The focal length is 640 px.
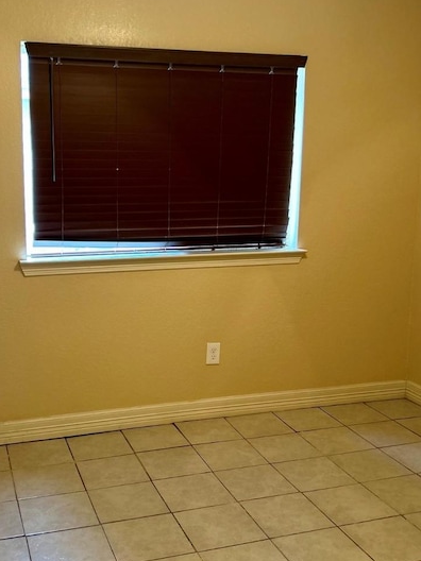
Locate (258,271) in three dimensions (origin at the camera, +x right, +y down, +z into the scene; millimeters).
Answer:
(258, -48, 3484)

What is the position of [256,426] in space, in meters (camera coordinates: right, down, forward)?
(0.24, 0.78, 3.42)

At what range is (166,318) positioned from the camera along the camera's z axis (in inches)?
131

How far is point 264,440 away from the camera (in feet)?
10.7

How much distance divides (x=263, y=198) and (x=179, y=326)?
814 mm

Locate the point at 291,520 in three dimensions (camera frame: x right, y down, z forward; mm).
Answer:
(317, 942, 2530)

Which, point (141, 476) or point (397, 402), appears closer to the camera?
point (141, 476)

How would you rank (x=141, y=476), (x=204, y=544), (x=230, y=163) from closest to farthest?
(x=204, y=544) → (x=141, y=476) → (x=230, y=163)

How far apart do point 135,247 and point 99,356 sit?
59cm

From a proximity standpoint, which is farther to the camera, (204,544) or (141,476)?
(141,476)

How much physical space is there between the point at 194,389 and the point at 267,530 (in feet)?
3.65

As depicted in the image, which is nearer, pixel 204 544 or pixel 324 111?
pixel 204 544

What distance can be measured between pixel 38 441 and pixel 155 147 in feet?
5.16

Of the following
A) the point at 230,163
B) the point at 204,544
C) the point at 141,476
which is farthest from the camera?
the point at 230,163

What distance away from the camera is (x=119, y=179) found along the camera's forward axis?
123 inches

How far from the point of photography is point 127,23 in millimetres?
3005

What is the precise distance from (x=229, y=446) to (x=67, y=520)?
0.97 meters

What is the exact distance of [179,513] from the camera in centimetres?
253

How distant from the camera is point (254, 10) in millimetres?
3233

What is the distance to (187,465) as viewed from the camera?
2936mm

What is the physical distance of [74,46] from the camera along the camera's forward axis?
9.57 ft

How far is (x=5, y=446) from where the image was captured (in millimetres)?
3056

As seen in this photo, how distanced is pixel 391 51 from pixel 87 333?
221 centimetres
